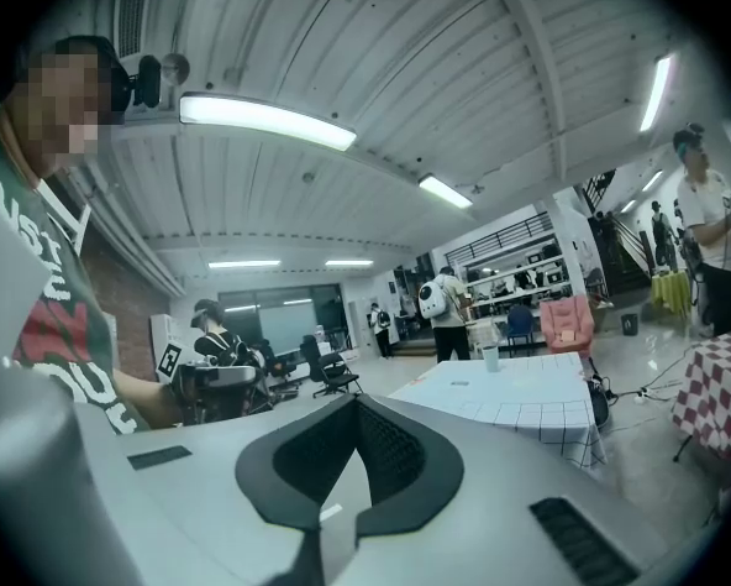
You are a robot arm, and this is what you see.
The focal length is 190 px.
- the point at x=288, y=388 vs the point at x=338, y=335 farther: the point at x=338, y=335
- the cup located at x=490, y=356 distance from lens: 0.78 meters
